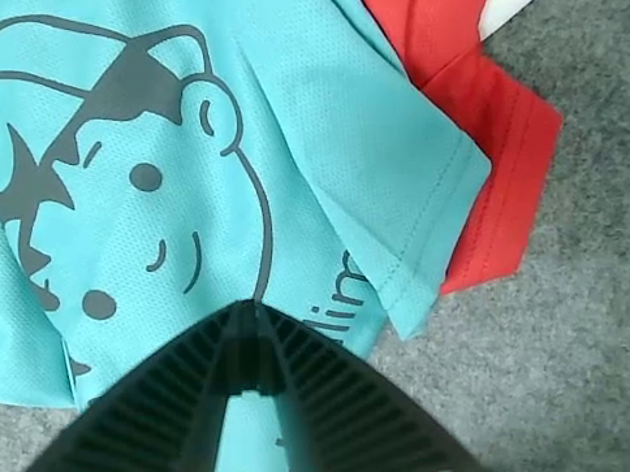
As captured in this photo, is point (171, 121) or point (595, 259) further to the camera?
point (595, 259)

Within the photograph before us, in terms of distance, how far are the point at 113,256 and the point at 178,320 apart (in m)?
0.028

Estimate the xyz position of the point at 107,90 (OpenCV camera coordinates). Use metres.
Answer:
(-0.064, -0.045, 0.178)

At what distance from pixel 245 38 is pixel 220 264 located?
72 mm

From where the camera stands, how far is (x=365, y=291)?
0.204 metres

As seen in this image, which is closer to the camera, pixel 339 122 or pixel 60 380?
pixel 339 122

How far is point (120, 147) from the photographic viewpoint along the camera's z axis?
0.179 m

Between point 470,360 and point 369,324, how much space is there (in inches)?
1.95

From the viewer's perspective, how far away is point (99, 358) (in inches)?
7.34

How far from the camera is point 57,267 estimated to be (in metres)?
0.185

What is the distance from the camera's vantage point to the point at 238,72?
18.0 cm

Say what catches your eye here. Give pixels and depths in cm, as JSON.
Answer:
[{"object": "red shirt", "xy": [449, 21], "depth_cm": 18.6}, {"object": "teal shirt", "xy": [136, 139], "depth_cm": 17.9}]

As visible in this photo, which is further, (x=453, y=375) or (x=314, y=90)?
(x=453, y=375)

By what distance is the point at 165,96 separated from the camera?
18.1 cm

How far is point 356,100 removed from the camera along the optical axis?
0.588 ft

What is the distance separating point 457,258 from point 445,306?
2.4 centimetres

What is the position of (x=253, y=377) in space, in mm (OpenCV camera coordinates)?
(-12, 28, 119)

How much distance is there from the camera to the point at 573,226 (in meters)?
0.222
